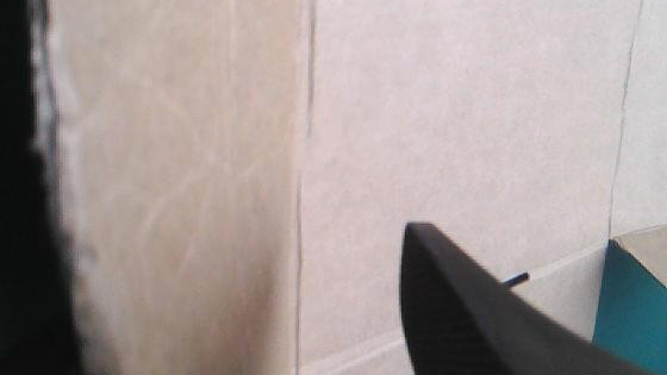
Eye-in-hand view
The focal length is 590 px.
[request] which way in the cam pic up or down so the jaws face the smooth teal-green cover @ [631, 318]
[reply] Down, in the image.
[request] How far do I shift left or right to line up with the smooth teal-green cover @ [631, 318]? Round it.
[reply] Something like 16 cm right.
